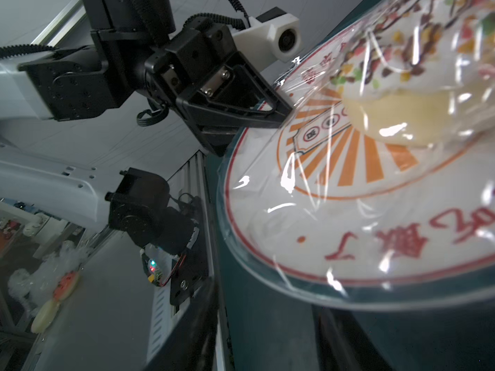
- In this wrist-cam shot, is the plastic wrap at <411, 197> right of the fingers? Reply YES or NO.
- YES
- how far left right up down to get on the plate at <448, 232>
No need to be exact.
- right 2 inches, up 2 inches
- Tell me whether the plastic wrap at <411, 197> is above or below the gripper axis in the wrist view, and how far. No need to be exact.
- up 2 inches
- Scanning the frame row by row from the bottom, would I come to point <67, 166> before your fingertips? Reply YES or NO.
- NO
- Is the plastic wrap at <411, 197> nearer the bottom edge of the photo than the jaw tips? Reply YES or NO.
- NO
